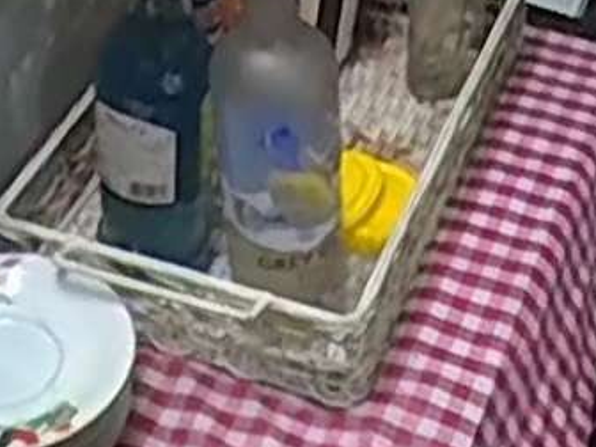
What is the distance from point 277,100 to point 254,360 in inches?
7.64

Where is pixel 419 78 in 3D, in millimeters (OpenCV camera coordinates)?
(97, -115, 1069)

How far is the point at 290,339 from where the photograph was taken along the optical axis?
85.0cm

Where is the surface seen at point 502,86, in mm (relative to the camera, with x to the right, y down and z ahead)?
(164, -110, 1072)

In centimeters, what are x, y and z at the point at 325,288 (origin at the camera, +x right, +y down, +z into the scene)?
(1.8, 4.2, 87.2)

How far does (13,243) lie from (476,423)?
0.32 m

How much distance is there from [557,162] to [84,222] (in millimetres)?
357

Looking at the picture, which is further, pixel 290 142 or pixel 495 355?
pixel 495 355

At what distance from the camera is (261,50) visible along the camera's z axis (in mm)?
742

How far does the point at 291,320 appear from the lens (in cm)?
82.5

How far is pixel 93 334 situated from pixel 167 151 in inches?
4.73

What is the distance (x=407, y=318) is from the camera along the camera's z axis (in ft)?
3.02

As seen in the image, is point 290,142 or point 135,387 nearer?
point 290,142

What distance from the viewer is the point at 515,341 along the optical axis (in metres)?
0.91

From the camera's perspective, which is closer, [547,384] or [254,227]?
[254,227]

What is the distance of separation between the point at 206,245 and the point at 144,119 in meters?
0.13

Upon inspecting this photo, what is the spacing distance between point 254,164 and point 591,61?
41.3 cm

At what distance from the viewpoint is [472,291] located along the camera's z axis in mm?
933

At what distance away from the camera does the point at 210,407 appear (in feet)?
2.85

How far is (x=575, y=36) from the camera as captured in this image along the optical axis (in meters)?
1.13

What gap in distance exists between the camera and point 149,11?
798 millimetres
